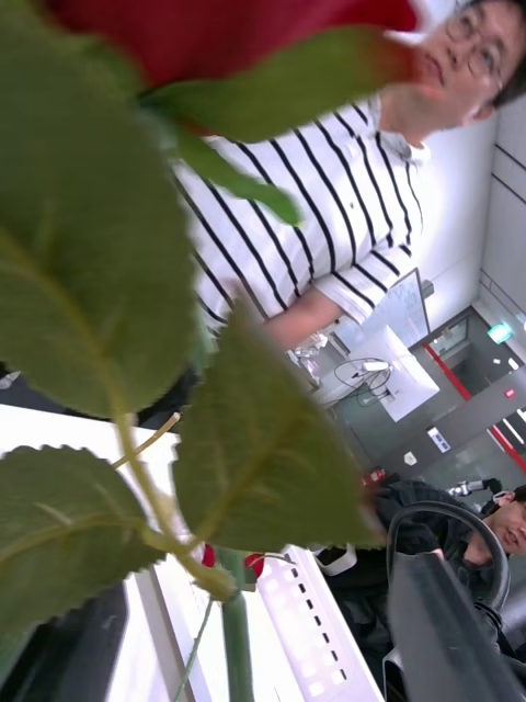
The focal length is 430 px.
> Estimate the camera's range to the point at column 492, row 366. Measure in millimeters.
Roughly 4799 mm from the viewpoint.
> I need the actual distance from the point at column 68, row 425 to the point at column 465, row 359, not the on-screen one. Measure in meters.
It's about 5.050 m.
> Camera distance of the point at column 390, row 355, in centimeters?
It's roughly 366.6 cm from the lens.
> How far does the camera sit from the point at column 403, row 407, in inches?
Depth: 138.9 in.
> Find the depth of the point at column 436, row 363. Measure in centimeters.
The depth is 494.1 cm.
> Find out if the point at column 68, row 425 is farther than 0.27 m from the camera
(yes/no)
Yes
